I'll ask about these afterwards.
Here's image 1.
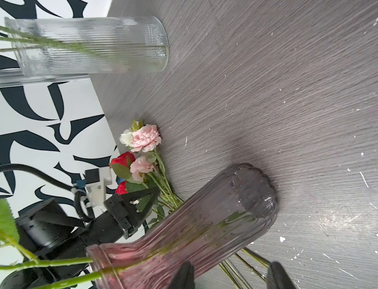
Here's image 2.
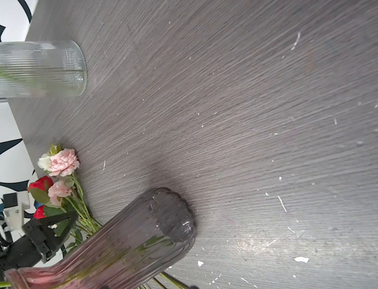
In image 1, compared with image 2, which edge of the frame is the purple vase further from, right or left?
Left.
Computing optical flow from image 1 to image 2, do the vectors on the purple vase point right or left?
Left.
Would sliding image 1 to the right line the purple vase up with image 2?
No.
